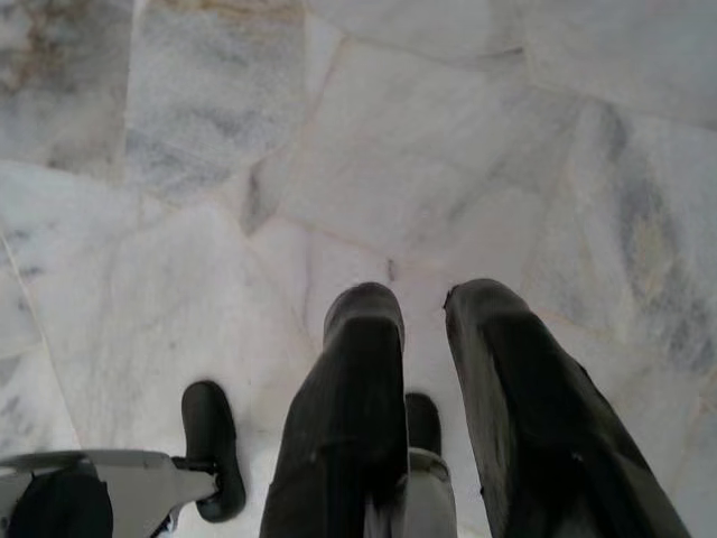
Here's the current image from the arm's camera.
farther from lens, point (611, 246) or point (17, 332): Point (17, 332).
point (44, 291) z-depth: 69 centimeters.
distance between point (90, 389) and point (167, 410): 13 centimeters.
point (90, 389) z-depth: 66 centimeters.
